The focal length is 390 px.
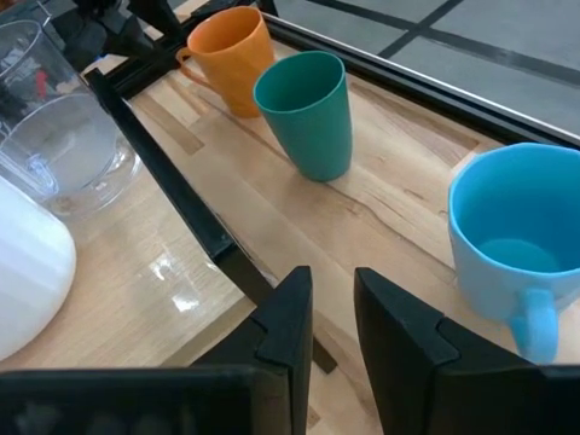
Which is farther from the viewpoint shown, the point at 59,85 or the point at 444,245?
the point at 444,245

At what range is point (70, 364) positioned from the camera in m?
0.18

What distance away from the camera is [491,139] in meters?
0.35

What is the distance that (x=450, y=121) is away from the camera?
38.0cm

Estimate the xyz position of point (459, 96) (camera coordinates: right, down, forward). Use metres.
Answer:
(0.166, -0.119, 0.378)

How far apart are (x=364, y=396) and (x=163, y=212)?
17.9cm

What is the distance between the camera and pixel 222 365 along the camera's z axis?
5.7 centimetres

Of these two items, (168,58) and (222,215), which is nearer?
(222,215)

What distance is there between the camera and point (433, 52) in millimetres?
1758

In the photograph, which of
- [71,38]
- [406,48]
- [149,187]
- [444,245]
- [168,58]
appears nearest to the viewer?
[149,187]

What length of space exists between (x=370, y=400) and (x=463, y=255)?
0.392 ft

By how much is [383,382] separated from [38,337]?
0.581 feet

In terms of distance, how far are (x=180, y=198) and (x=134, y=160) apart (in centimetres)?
9.6

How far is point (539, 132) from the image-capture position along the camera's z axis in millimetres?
327

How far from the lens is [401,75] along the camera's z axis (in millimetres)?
425

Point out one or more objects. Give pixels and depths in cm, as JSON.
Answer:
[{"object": "light blue mug", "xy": [537, 236], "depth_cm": 26.7}]

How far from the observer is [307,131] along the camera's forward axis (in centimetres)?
32.0

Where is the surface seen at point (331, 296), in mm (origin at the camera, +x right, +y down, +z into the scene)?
(34, 63, 315)
